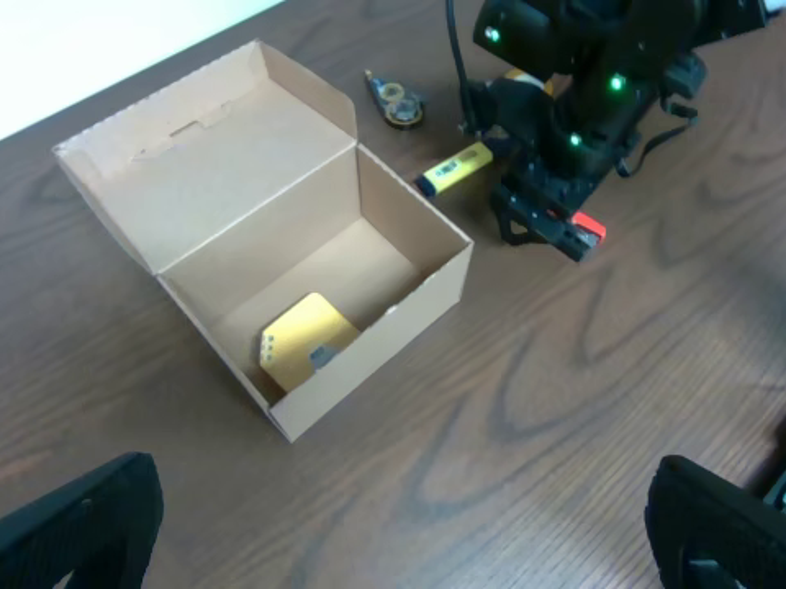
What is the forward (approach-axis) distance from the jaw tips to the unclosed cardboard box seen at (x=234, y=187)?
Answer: about 13.8 inches
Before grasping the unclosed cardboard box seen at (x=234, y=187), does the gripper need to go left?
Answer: yes
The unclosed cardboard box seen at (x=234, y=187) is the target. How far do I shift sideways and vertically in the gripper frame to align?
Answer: 5.2 inches to the left / 1.5 inches down
